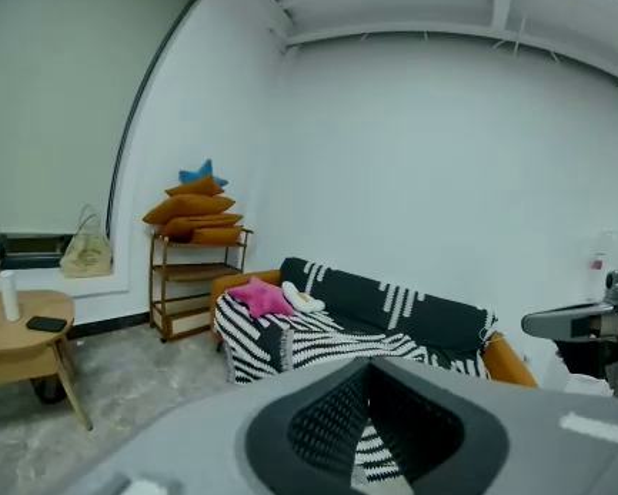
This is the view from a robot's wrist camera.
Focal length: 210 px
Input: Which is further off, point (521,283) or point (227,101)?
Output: point (227,101)
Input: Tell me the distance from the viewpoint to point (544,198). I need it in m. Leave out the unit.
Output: 0.83
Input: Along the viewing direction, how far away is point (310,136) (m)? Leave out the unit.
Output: 1.71
